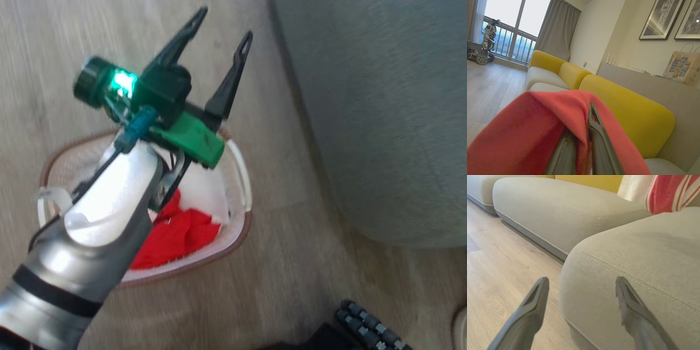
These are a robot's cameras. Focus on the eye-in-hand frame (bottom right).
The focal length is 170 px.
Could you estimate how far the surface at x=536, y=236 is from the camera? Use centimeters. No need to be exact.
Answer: 103 centimeters
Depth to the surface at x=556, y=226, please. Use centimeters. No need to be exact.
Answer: 85 centimeters
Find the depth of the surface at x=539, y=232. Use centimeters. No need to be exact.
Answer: 99 centimeters
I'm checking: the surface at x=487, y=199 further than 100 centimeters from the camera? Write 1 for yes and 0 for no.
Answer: 1
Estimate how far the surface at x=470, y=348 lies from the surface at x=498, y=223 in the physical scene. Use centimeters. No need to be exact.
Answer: 114 centimeters
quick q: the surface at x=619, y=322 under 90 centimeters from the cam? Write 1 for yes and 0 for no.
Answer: 1
